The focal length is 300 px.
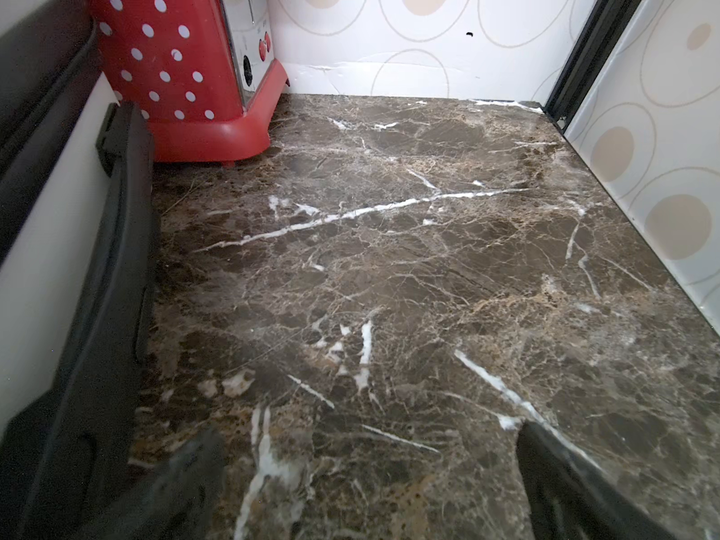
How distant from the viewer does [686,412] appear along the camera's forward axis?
0.16 m

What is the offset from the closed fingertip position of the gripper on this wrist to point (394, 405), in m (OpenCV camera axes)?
(0.015, 0.017, 0.066)

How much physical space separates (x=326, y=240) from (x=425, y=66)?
0.28 metres

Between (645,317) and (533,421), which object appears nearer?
(533,421)

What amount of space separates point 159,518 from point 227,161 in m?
0.24

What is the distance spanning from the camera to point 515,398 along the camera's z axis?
0.541ft

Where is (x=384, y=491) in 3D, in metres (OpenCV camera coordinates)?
(0.011, 0.095, 0.139)

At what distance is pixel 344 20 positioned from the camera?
0.34 meters

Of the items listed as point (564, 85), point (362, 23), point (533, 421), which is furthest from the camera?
point (564, 85)

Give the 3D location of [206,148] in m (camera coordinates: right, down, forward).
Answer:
(-0.119, -0.088, 0.240)

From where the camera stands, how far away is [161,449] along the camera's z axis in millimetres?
147

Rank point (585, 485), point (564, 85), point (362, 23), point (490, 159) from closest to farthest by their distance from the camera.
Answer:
point (585, 485) → point (490, 159) → point (362, 23) → point (564, 85)

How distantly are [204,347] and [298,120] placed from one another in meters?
0.24

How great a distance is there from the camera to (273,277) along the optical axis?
0.672 feet

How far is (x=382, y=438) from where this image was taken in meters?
0.15

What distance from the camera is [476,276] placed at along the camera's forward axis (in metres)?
0.21

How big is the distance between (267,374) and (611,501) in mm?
148

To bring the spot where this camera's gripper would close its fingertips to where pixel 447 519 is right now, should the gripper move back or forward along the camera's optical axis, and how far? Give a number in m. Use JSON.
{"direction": "forward", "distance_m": 0.039}

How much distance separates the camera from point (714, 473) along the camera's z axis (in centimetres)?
14.7

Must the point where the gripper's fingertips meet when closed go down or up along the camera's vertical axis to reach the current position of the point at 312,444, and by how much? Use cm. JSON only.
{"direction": "down", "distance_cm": 3.0}

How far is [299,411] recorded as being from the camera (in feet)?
0.52

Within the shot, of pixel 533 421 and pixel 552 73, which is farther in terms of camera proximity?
pixel 552 73

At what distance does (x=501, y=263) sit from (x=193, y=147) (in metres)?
0.25

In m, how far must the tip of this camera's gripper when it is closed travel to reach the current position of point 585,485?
0.06

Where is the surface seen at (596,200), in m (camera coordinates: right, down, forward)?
(0.214, -0.059, 0.266)

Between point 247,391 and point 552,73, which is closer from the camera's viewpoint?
point 247,391

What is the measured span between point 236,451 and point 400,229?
0.552ft
